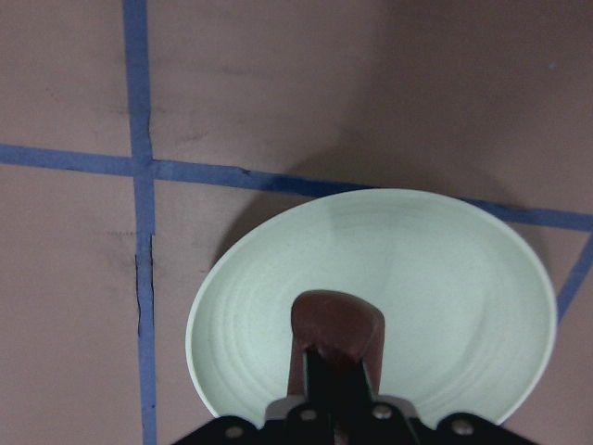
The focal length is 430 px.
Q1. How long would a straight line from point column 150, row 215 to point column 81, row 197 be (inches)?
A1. 1.4

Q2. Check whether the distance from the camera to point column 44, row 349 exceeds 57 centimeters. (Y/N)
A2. N

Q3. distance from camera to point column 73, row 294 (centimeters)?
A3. 24.8

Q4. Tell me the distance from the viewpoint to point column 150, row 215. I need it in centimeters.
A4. 22.4

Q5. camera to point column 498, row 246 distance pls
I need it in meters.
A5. 0.212

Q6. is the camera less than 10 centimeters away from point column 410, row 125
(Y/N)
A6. N

